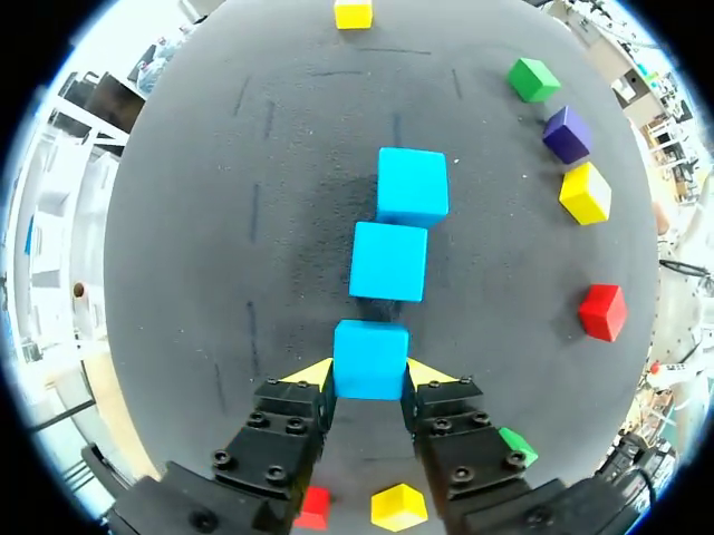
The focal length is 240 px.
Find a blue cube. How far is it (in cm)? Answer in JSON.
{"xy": [368, 359], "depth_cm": 9.1}
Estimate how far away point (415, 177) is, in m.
0.092
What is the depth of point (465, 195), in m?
0.121
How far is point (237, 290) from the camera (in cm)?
12.2
